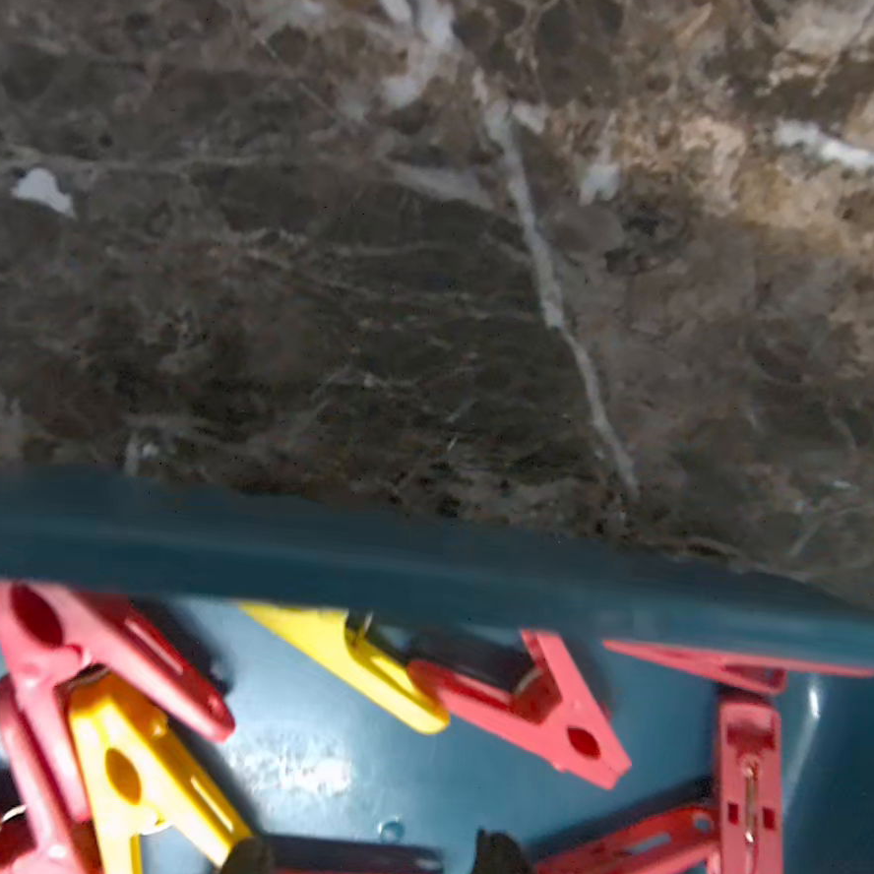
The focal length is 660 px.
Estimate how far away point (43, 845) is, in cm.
12.1
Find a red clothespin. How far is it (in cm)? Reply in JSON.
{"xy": [547, 717], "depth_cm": 14.0}
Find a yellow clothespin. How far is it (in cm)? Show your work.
Pixel: (147, 782)
Opposite edges: (92, 820), (220, 791)
Apparent size = sqrt((220 - 92)^2 + (820 - 791)^2) = 131 px
Physical size ≈ 2.4 cm
Depth = focal length * physical size / apparent size = 660 * 2.4 / 131 = 12.1 cm
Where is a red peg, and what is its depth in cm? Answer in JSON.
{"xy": [750, 720], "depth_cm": 15.9}
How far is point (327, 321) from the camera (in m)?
0.124
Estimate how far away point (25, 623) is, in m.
0.111
